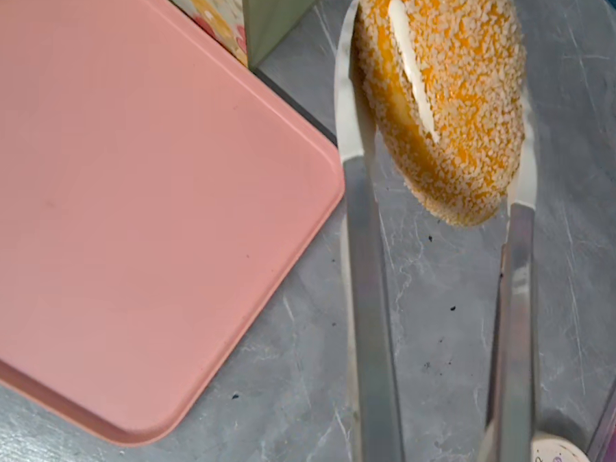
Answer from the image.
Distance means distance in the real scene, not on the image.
What distance separates pixel (14, 142) from pixel (591, 252)? roughly 0.498 m
Roughly how far is pixel (42, 149) from pixel (257, 9) in the actual scene? roughly 0.181 m
Could you tell me how far apart pixel (140, 16) and pixel (120, 57) really are? roughly 0.035 m
Does pixel (257, 9) appear deeper in the image than pixel (42, 149)? nope
Camera distance of pixel (120, 57)? roughly 0.418 m
